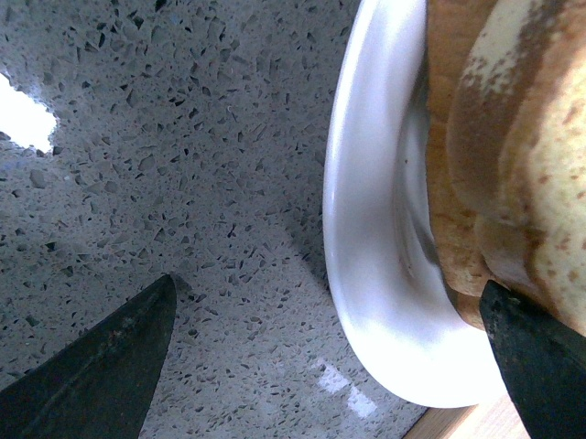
The point at (240, 395) appears at a camera distance of 12.2 cm.
From where the picture was taken, the point at (506, 333) is about 9.1 cm away.
Between the point at (374, 395) and the point at (330, 195), the one that lies farther from the camera is the point at (374, 395).
